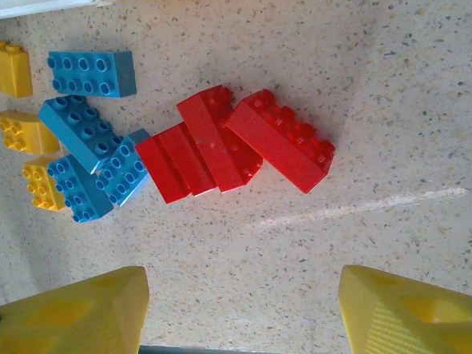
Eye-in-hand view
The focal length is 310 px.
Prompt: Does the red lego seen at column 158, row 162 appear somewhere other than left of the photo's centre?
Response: no

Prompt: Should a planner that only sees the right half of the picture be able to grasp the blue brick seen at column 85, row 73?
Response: no

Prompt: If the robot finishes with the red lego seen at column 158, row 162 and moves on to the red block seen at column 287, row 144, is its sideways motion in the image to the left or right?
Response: right

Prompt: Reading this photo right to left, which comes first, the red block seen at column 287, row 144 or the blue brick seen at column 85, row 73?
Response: the red block

